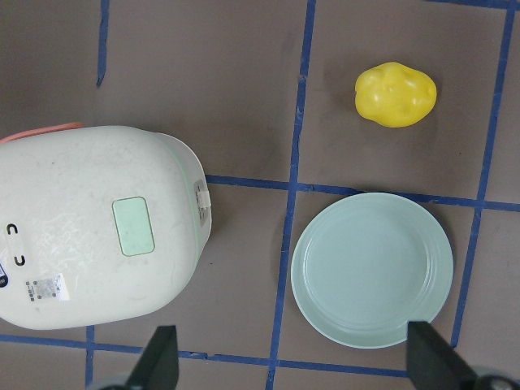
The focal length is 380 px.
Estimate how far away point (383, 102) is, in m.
0.42
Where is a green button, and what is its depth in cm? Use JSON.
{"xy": [131, 211], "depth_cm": 28.8}
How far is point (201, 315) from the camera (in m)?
0.50
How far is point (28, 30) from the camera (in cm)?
45.0
